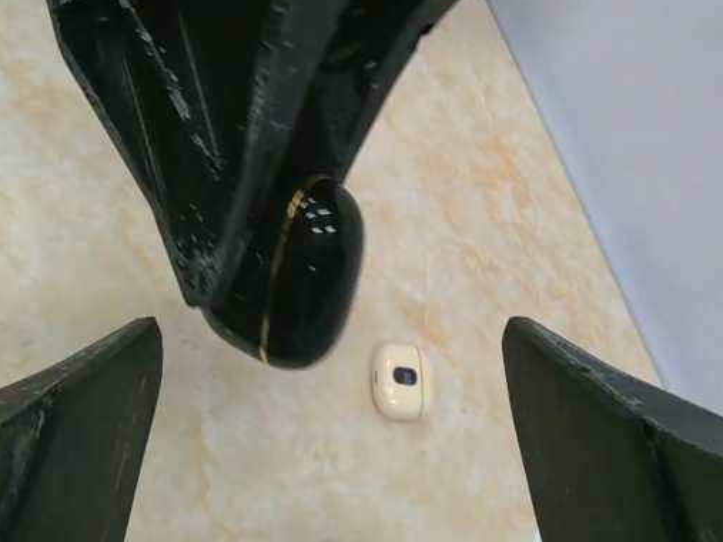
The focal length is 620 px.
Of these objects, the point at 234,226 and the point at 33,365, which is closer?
the point at 234,226

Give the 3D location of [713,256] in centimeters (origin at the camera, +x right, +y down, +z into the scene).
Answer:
(32.8, -1.4, 57.8)

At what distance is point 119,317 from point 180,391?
58 millimetres

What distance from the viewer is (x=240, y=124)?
5.30 inches

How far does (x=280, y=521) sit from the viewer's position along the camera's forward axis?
37.5 cm

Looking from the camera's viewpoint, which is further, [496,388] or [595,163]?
[595,163]

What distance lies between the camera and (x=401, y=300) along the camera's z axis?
1.583 feet

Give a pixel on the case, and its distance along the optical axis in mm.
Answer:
(313, 277), 149 mm

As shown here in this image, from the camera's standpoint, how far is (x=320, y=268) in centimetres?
14.8

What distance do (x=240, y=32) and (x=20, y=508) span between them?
3.80 inches

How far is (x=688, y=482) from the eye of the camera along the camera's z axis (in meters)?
0.072

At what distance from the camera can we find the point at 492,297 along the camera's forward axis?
1.751 ft

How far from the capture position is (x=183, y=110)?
0.458ft

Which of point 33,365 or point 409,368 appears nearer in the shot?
point 33,365

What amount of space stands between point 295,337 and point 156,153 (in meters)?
0.057

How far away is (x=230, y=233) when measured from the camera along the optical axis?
14.6 centimetres

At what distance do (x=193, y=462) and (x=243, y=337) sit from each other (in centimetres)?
23.3

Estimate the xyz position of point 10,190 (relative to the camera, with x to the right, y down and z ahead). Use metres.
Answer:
(-0.212, -0.049, 0.365)
